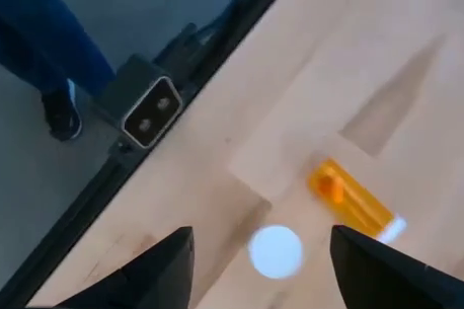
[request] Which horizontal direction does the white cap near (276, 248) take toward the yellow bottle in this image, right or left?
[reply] Right.
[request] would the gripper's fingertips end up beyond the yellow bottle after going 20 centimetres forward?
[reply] Yep.
